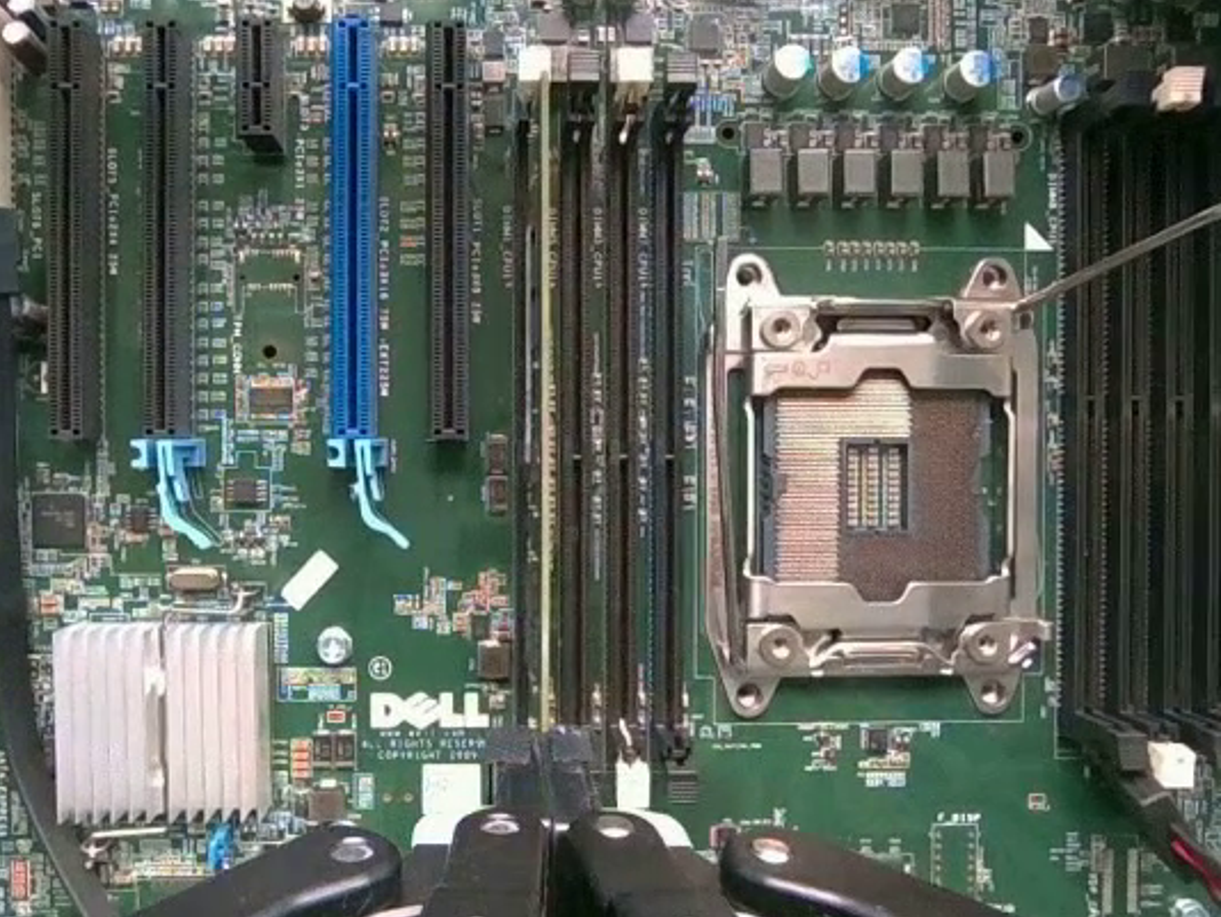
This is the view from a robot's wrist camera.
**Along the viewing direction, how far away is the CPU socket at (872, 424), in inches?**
About 7.9 in.

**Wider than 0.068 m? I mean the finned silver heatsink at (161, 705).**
No.

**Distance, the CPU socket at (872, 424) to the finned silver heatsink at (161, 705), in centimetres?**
About 16.8 cm.

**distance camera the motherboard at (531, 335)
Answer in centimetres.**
About 19.9 cm.

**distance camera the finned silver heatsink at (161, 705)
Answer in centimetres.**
About 19.3 cm.

